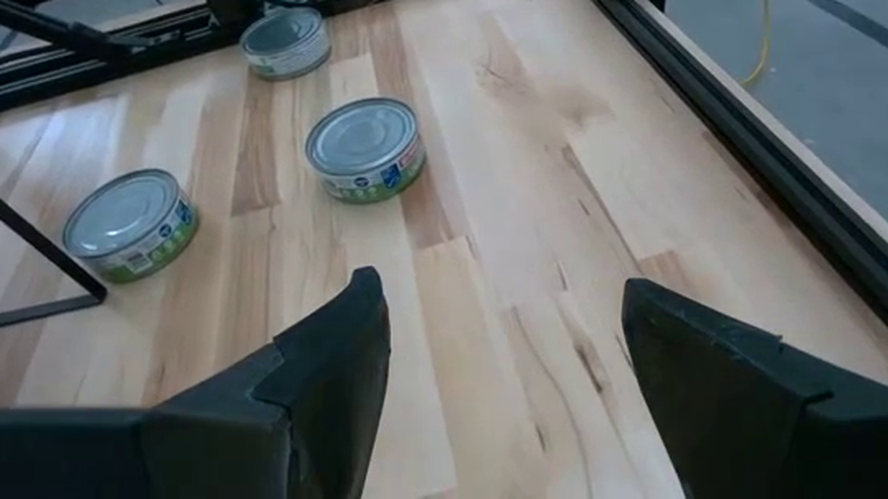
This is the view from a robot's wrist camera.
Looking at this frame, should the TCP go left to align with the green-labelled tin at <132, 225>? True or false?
True
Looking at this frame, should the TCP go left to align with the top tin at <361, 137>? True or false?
True
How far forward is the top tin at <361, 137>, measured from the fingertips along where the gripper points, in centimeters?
29.3 cm forward.
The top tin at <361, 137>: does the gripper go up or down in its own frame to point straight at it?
Down.
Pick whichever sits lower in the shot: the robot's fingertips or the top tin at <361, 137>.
The robot's fingertips.
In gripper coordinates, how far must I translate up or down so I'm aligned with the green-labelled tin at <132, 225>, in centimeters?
8.8 cm down.
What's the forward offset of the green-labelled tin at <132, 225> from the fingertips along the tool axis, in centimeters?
25.0 cm.
